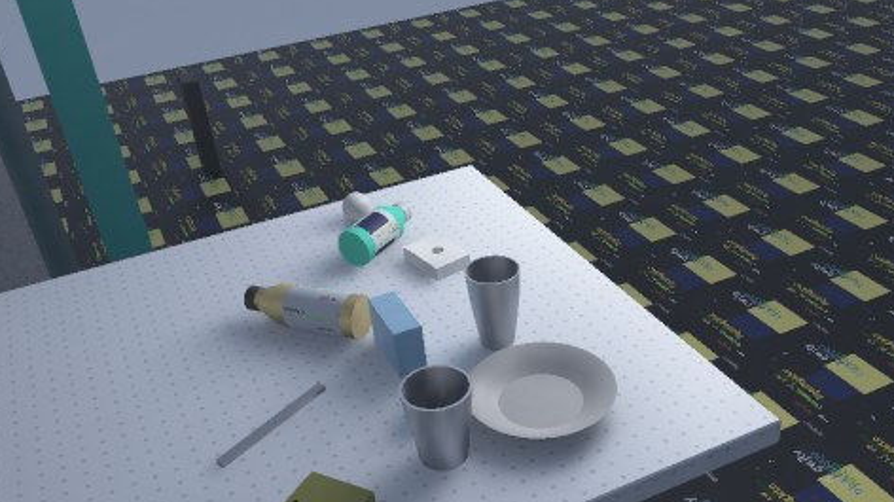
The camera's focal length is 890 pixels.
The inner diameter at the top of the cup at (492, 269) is 5.6 cm.
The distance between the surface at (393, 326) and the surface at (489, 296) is 10.7 cm.
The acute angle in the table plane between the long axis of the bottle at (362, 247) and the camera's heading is 35 degrees.
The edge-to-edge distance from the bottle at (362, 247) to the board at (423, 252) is 2.4 cm.
